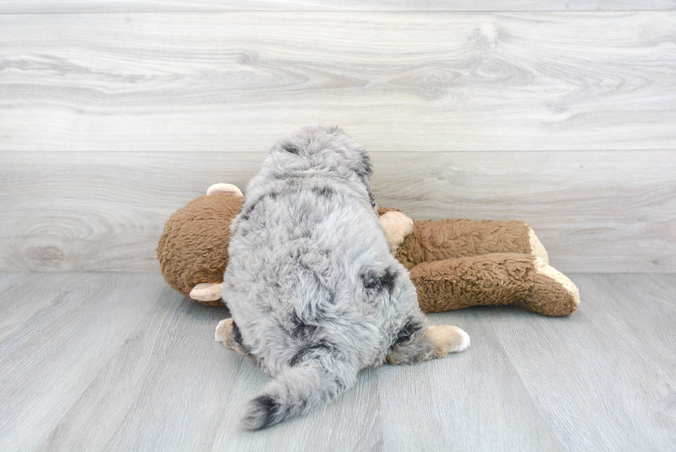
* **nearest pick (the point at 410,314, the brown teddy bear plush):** the point at 410,314
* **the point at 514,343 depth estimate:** 25.2in
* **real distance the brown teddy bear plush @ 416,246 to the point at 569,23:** 11.9in
